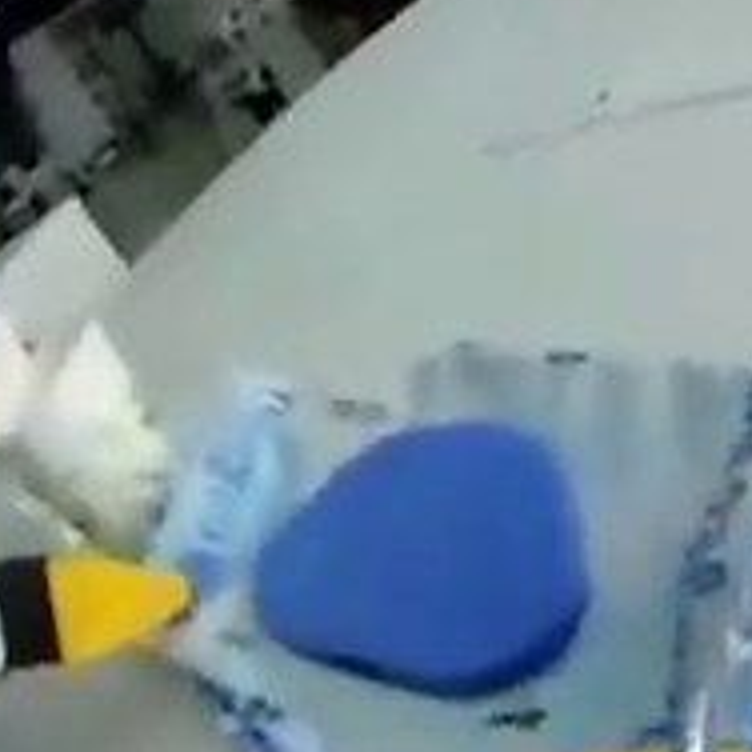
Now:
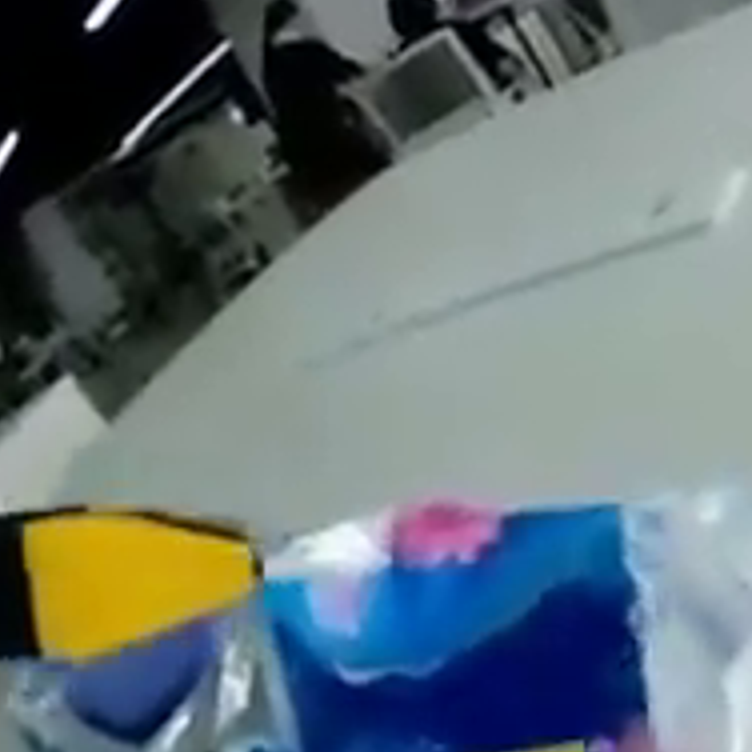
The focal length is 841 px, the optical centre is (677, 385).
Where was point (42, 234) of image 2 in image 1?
[30, 65]
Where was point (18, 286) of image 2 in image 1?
[4, 119]
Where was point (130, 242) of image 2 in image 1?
[120, 69]
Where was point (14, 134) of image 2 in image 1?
out of view
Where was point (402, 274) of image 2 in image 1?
[596, 57]
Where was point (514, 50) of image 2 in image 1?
out of view
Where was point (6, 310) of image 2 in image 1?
out of view
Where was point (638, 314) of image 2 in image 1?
out of view
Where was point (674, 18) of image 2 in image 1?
out of view
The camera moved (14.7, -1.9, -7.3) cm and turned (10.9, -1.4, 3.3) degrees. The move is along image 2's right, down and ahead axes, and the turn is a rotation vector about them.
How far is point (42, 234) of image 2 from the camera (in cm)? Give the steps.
In image 1: (30, 65)
Lens distortion: too large to triangulate
Depth ≈ 434.5 cm
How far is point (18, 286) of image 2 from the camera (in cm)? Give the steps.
In image 1: (4, 119)
Lens distortion: too large to triangulate
Depth ≈ 422.5 cm
